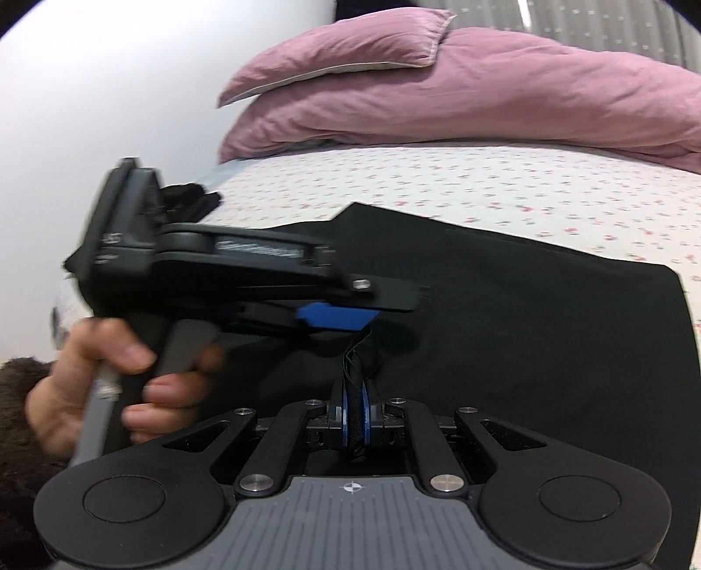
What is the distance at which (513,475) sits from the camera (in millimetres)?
55

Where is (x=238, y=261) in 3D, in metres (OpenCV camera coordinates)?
(-0.047, -0.021, 0.130)

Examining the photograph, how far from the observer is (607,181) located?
14.15 inches

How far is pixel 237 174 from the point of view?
0.776 meters

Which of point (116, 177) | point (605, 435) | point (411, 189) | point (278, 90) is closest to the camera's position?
point (605, 435)

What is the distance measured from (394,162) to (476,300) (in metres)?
0.407

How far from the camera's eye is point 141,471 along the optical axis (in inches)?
2.07

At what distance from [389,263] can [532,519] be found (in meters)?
0.269

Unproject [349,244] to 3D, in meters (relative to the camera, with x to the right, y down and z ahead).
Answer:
(-0.005, -0.070, 0.334)

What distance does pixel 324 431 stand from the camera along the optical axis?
0.309ft

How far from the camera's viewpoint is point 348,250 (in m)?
0.331

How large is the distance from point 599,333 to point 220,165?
1.120 meters

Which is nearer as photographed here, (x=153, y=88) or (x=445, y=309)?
(x=445, y=309)

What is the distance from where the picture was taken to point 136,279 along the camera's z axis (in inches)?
5.21

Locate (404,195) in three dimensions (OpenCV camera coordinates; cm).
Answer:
(6.9, -16.2, 43.6)

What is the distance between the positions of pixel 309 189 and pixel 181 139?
47.25 inches

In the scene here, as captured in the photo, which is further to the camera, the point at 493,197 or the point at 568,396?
the point at 493,197

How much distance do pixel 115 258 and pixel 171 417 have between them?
87 mm

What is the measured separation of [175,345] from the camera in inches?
6.28

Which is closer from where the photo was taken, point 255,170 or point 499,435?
point 499,435

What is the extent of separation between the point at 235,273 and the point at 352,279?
5.7 cm

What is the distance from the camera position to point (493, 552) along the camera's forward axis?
3.7 centimetres

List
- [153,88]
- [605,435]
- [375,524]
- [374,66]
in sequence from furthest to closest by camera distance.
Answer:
[153,88] > [374,66] > [605,435] > [375,524]
